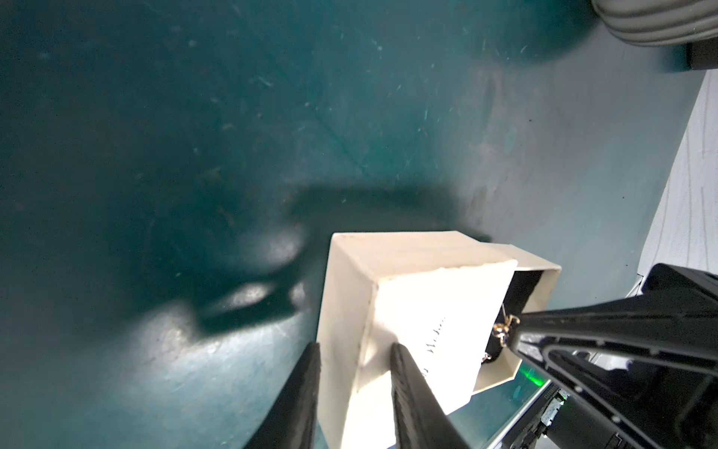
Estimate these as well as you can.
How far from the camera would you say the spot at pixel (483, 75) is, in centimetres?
Maybe 11.9 cm.
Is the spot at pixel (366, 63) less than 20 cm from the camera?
yes
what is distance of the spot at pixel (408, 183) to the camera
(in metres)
The spot at pixel (408, 183) sits about 0.114 m away.
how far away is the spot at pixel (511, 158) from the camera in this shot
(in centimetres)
Roughly 15.0 cm from the viewpoint.
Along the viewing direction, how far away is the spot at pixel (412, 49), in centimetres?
About 9.5 cm from the camera.
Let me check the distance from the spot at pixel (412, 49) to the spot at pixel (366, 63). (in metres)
0.021 m or so.
